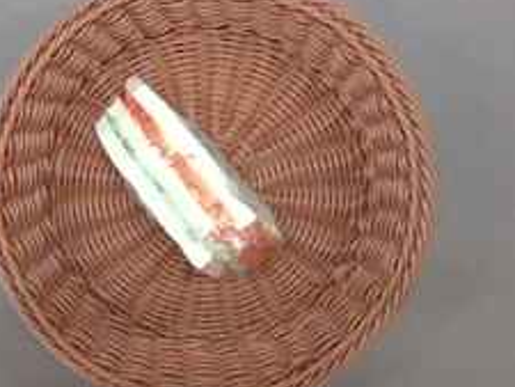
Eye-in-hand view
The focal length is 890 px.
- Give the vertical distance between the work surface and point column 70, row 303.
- approximately 0.029m
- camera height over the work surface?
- approximately 0.628m
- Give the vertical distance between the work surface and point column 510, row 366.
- approximately 0.000m
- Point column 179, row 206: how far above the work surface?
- approximately 0.111m
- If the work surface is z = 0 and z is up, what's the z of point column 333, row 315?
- approximately 0.033m
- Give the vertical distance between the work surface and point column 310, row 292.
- approximately 0.017m
